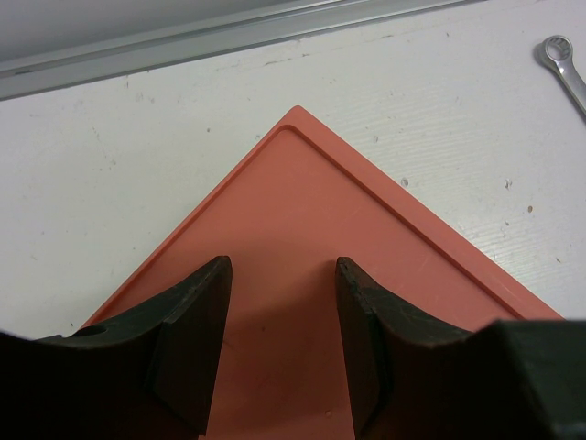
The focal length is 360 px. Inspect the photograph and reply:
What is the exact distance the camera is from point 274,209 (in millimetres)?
156

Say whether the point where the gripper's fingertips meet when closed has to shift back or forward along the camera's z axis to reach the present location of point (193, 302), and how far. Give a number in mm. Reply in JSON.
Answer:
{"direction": "back", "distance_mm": 51}

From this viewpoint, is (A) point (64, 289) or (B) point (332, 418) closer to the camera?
(B) point (332, 418)

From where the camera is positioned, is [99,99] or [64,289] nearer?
[64,289]

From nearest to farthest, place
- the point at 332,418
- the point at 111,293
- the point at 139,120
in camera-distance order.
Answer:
the point at 332,418 < the point at 111,293 < the point at 139,120

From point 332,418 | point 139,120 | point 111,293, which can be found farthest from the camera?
point 139,120

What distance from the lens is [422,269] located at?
0.153 metres

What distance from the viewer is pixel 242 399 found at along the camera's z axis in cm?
14.7

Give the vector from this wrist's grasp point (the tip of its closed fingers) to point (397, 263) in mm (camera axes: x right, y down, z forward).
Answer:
(50, 0, 3)

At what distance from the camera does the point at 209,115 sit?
0.324 metres

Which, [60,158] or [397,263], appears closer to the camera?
[397,263]

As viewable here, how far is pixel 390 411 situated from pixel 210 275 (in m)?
0.073

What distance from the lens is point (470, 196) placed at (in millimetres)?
307

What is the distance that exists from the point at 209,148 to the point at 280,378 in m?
0.226

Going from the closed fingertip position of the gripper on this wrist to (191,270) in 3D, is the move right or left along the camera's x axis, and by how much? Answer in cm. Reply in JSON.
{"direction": "left", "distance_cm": 3.8}

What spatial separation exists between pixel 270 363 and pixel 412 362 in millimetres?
109

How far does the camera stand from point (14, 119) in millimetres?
324

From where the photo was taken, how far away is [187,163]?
31.4 cm

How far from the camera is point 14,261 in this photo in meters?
0.297

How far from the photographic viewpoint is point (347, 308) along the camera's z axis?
11.1 cm

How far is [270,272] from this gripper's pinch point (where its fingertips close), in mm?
7

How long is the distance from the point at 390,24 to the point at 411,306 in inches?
13.31

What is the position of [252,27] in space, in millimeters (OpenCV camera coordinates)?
(-43, -196, 352)

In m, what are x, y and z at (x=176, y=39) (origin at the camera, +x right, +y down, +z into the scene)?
(-0.118, -0.184, 0.352)

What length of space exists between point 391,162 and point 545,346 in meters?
0.296

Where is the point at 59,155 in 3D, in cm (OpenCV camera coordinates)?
(-21.0, -6.2, 31.6)

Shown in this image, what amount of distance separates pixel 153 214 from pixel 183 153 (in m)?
0.059
